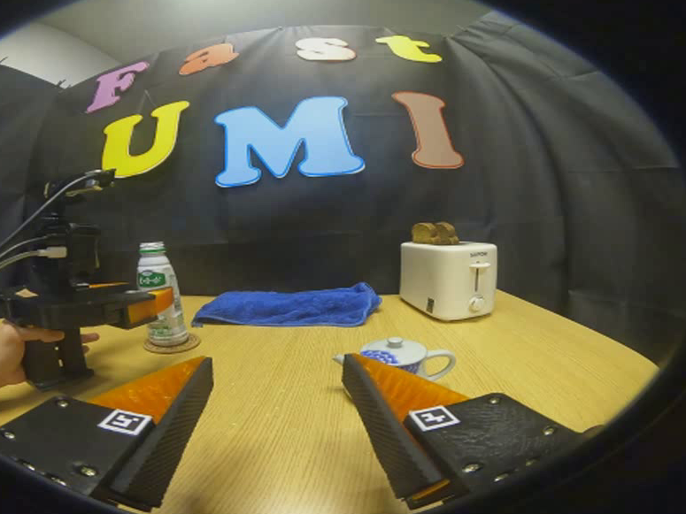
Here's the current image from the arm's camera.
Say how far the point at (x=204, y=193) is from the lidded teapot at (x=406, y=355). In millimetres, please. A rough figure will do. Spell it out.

Six hundred forty millimetres.

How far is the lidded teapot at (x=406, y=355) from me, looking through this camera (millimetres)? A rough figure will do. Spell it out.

Two hundred thirty-one millimetres.

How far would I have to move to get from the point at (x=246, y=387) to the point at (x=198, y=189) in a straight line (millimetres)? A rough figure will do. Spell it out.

Five hundred eighty-three millimetres.

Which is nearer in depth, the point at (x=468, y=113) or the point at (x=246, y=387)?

The point at (x=246, y=387).

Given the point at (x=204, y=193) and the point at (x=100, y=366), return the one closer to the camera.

The point at (x=100, y=366).

